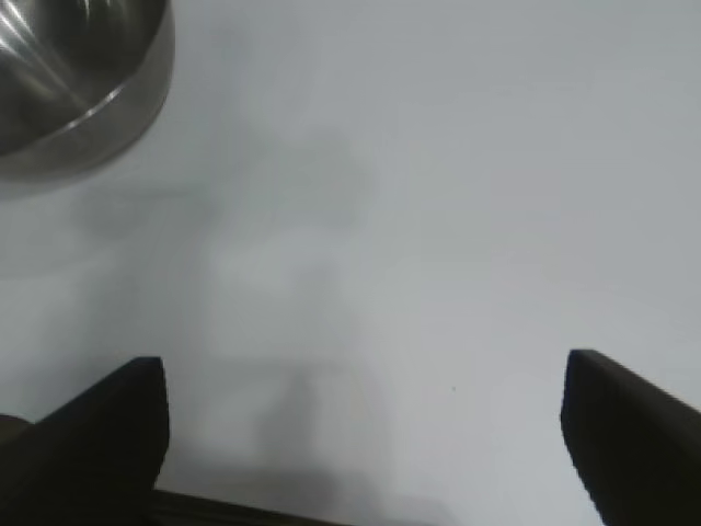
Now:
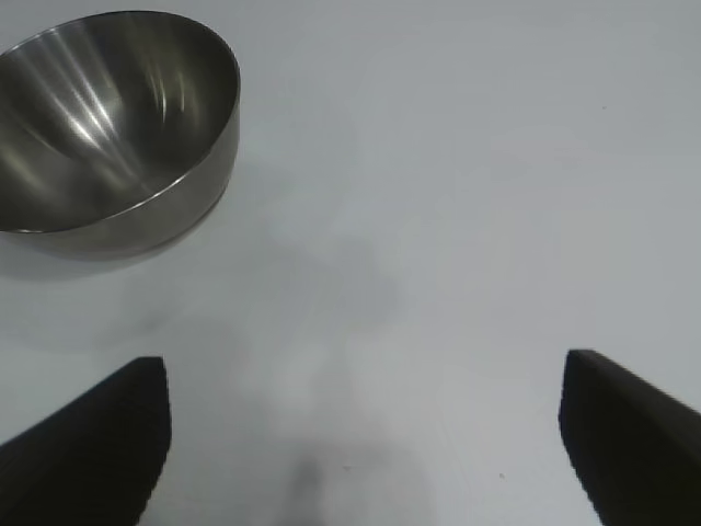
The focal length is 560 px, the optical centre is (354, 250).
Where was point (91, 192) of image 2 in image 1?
[16, 104]
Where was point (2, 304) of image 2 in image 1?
out of view
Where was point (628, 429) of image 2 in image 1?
on the gripper
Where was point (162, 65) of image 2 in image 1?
out of view
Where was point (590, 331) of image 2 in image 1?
[551, 249]
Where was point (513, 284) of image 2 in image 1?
[476, 201]
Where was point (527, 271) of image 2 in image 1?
[491, 187]
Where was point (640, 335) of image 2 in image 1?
[600, 252]
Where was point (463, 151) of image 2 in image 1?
[429, 49]
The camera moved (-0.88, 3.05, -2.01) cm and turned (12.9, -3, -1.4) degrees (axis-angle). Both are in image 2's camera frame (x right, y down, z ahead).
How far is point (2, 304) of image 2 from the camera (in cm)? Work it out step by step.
Same point in image 1: out of view, so can't triangulate
Estimated depth ≈ 38.9 cm
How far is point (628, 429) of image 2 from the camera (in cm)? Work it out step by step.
Same point in image 1: it moves with the camera, so can't triangulate
Estimated depth ≈ 9.6 cm
